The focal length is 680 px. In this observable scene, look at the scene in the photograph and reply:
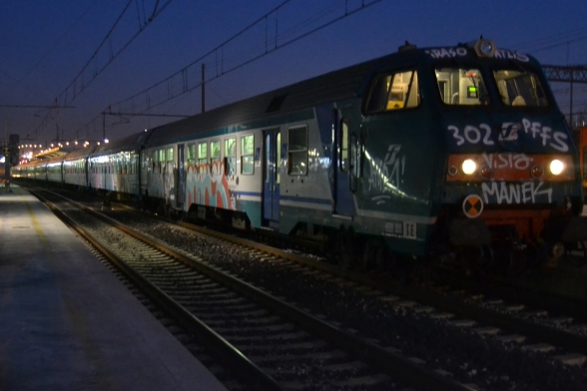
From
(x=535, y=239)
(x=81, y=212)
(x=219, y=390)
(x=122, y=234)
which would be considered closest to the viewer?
(x=219, y=390)

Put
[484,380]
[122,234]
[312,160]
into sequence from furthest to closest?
[122,234] > [312,160] > [484,380]

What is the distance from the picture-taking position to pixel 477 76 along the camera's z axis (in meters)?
9.32

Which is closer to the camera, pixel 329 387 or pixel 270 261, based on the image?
pixel 329 387

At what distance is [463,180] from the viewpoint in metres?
8.60

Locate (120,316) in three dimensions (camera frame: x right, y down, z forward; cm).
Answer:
(-200, 140, 774)

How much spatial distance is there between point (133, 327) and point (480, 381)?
3.54 m

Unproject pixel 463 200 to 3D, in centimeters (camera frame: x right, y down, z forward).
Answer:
(212, 7, 856)

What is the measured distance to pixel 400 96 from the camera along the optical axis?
9.48 meters

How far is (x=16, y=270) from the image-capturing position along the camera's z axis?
11095 millimetres

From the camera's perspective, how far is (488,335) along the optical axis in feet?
25.3

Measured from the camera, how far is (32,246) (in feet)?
48.0

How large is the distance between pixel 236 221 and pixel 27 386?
11.9 metres

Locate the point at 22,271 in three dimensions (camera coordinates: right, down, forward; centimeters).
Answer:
(-448, 126, 1102)

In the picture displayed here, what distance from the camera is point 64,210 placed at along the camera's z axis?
29980mm

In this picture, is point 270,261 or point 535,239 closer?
point 535,239

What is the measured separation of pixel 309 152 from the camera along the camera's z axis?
11.7m

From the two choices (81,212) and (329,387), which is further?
(81,212)

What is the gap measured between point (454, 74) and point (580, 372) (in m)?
4.44

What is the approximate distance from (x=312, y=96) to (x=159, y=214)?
16.7 metres

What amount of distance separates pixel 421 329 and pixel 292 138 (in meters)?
5.53

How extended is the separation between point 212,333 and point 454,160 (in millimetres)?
3705

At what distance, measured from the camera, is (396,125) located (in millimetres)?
9223
